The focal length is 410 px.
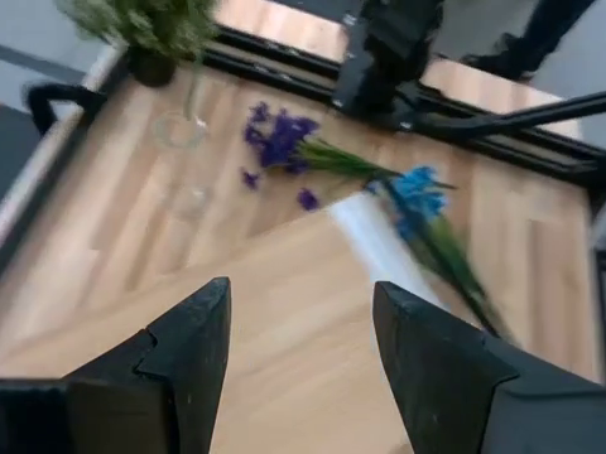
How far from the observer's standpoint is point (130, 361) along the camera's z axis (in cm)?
6.1

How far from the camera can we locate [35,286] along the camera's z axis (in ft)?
1.406

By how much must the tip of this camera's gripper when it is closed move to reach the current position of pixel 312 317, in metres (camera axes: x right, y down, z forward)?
(0.006, 0.054, 0.226)

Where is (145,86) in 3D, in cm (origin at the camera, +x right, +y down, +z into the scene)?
(-22.7, -20.3, 57.2)

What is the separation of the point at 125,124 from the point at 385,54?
359mm

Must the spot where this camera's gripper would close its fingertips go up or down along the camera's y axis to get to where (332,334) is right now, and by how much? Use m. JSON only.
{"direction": "down", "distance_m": 0.067}

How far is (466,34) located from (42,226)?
7.554ft

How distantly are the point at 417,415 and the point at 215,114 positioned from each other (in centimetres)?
55.5

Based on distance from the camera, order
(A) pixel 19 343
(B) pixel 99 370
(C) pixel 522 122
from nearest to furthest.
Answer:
1. (B) pixel 99 370
2. (A) pixel 19 343
3. (C) pixel 522 122

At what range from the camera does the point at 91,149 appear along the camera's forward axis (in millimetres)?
512

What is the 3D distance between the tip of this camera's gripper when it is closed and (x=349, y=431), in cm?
23.8

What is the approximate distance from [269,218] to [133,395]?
0.484 m

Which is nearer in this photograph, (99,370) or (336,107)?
(99,370)

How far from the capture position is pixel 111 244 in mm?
468

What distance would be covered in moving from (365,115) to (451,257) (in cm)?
24.0

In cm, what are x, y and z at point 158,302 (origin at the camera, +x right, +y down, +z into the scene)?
(-11.4, 5.9, 31.3)

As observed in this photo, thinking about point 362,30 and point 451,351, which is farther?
point 362,30

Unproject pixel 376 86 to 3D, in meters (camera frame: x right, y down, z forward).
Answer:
(0.104, -0.200, 0.591)

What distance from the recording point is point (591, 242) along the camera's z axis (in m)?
0.628

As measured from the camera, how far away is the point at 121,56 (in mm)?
563

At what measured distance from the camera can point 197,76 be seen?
599 millimetres

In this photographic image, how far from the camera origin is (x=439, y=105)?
0.652 meters

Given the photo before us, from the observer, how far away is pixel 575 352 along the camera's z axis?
545 millimetres

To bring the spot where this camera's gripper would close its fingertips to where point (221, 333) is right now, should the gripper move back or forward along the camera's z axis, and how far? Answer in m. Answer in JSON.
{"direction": "back", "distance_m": 0.020}

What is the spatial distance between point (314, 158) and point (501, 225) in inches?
11.33

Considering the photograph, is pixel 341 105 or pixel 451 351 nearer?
pixel 451 351

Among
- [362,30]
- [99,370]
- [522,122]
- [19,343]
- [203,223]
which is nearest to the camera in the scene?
[99,370]
